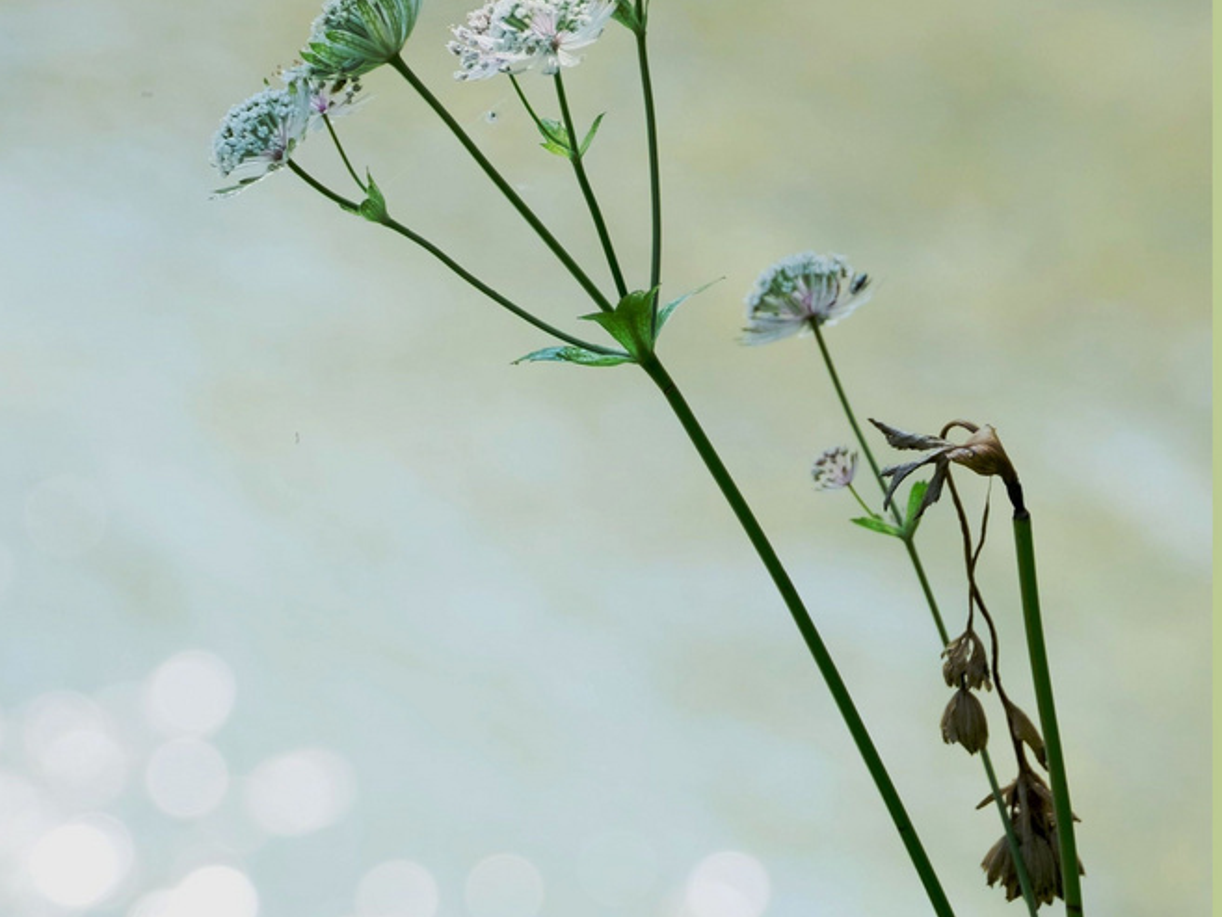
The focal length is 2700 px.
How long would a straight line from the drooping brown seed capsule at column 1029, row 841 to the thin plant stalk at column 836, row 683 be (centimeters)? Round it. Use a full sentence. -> The straight-line distance between the drooping brown seed capsule at column 1029, row 841 and the thin plant stalk at column 836, row 683 is 4 cm.
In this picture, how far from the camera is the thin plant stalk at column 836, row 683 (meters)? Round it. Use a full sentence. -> In this image, the depth of the thin plant stalk at column 836, row 683 is roughly 0.37 m.
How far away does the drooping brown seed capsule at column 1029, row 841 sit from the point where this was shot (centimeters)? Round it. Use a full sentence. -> The z-distance from the camera to the drooping brown seed capsule at column 1029, row 841 is 38 cm.
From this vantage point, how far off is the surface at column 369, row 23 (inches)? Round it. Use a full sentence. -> The surface at column 369, row 23 lies at roughly 17 in from the camera.
